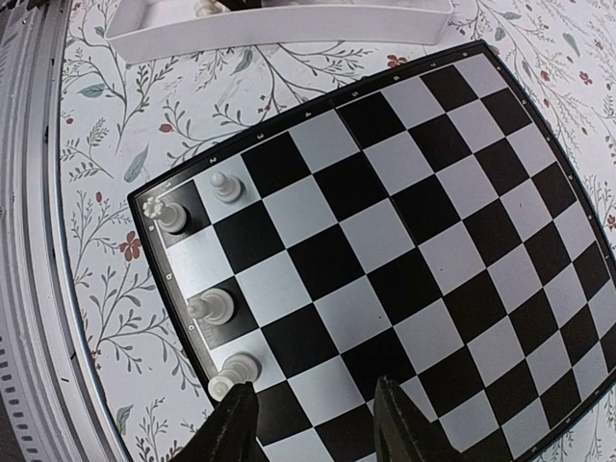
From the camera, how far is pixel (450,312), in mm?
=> 166 mm.
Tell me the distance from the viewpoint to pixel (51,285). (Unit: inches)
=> 7.6 in.
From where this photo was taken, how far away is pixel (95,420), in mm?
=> 173 mm.
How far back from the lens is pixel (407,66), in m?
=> 0.197 m.
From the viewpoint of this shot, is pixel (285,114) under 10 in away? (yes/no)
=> Yes.
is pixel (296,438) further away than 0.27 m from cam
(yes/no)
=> No.
